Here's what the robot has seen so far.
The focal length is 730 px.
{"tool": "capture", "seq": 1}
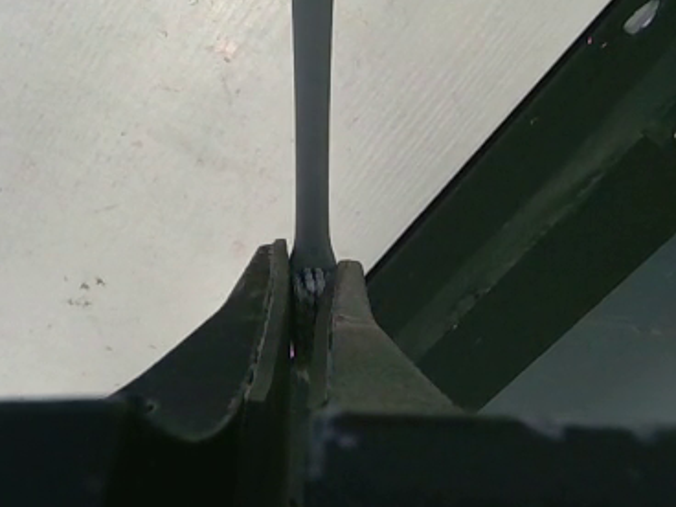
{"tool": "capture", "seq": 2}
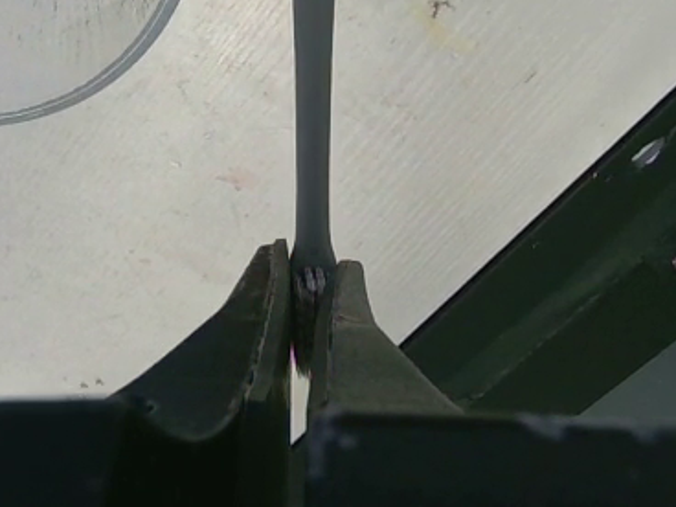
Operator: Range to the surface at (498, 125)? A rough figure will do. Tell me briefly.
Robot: Somewhere near 11 inches.
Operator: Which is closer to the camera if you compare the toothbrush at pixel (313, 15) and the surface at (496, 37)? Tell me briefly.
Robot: The toothbrush at pixel (313, 15) is nearer.
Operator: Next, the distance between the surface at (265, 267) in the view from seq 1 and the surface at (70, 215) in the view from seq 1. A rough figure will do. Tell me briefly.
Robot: Around 8 inches.
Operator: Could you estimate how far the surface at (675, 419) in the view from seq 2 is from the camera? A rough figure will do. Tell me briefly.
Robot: Around 18 inches.
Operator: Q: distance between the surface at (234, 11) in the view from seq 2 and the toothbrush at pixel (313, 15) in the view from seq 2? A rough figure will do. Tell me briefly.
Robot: Looks like 5 inches.
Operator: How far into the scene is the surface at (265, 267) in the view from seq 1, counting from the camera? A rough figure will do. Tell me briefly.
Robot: 5 inches or so.
